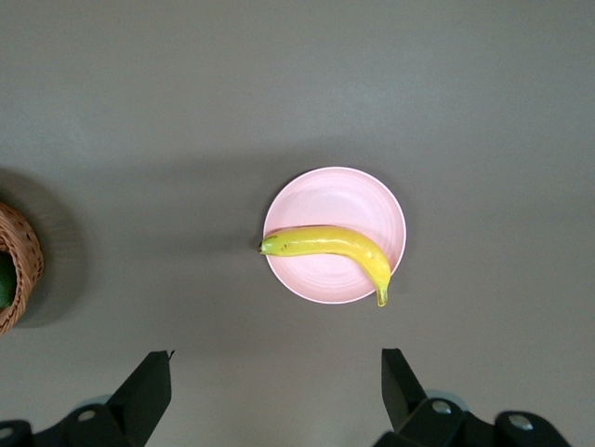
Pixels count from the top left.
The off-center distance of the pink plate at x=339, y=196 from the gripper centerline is 7.0 centimeters right.
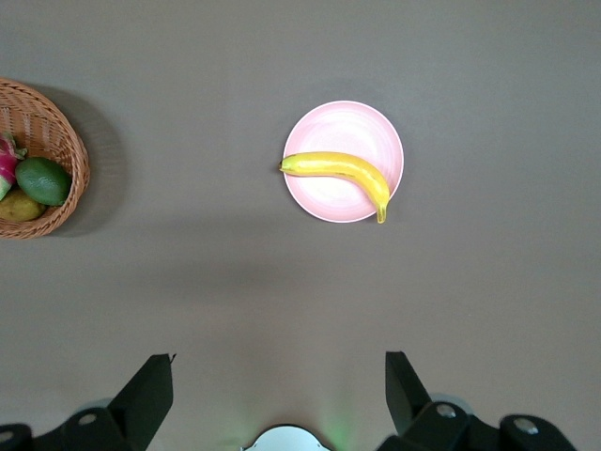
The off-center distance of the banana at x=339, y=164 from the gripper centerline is 7.3 centimeters right.
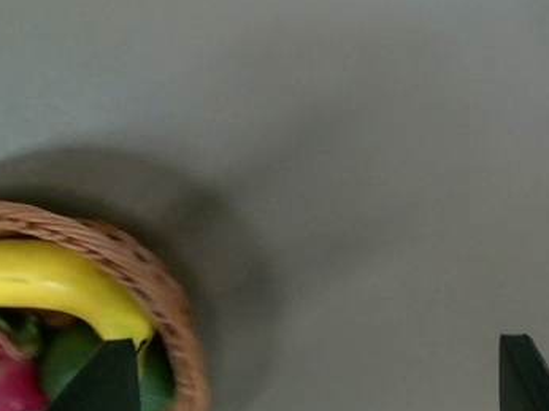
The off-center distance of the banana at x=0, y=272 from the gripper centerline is 20.7 centimeters left.
